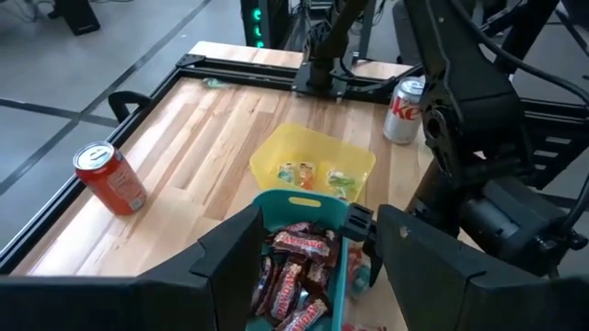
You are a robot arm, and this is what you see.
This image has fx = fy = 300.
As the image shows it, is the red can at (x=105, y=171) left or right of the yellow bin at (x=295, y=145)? left
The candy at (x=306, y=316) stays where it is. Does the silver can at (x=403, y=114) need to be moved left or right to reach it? left
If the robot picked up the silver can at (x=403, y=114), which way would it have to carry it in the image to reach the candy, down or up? down
